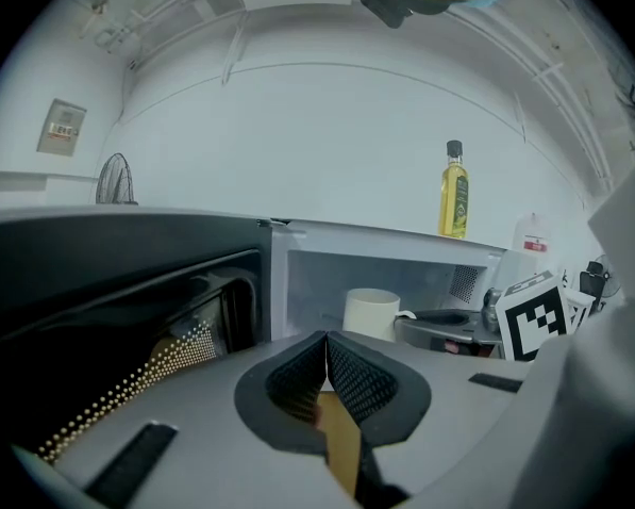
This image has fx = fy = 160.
1. Locate the cup and estimate the distance from the camera (meters).
371,312, 0.19 m
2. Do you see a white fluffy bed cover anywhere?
no
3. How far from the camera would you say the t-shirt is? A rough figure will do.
no t-shirt in view
